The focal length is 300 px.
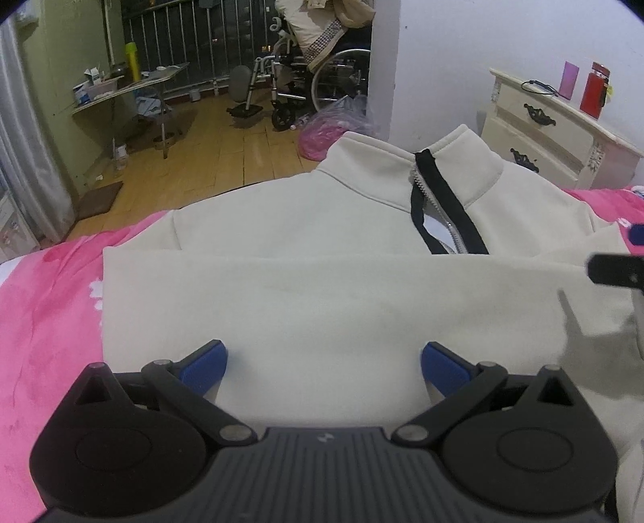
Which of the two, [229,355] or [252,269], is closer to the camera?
[229,355]

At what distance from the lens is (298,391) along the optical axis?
12.8 cm

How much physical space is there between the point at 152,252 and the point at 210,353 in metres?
0.10

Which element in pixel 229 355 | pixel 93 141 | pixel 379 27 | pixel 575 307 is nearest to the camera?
pixel 229 355

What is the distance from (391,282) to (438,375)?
0.212 feet

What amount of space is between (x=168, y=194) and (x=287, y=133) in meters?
0.75

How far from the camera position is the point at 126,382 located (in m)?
0.08

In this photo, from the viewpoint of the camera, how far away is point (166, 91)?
2.09m

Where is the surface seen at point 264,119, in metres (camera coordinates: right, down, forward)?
(-0.361, -0.981, 1.666)

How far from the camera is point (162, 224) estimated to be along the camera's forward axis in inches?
7.70

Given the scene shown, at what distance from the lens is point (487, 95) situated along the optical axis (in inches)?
40.73

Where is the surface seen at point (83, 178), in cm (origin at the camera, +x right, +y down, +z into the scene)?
(-129.8, -53.6, 119.3)

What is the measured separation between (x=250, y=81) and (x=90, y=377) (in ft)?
5.71

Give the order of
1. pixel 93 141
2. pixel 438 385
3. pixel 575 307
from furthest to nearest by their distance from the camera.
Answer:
pixel 93 141
pixel 575 307
pixel 438 385

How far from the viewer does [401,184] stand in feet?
0.78

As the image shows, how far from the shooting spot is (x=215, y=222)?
200mm

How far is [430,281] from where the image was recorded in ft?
0.55

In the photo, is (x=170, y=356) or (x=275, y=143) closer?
(x=170, y=356)

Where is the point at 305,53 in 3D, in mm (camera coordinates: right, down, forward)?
(-76, -1027, 1105)

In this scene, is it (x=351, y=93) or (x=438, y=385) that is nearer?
(x=438, y=385)

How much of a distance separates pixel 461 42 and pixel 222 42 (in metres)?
2.08

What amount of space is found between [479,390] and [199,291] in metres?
0.15

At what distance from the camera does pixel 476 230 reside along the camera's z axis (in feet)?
0.69
